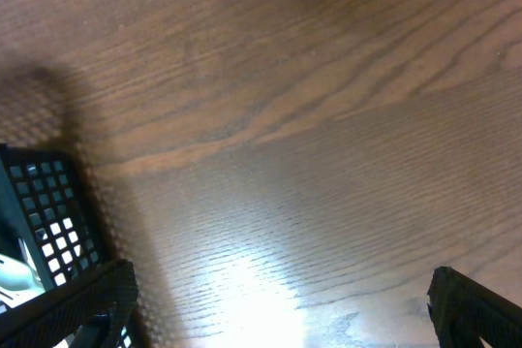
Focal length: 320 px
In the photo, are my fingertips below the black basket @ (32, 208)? yes
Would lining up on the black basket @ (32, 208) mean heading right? no
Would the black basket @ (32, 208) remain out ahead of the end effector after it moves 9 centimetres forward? yes
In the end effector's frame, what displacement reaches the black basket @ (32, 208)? 17.8 centimetres left; 4.5 centimetres down; 11.8 centimetres forward
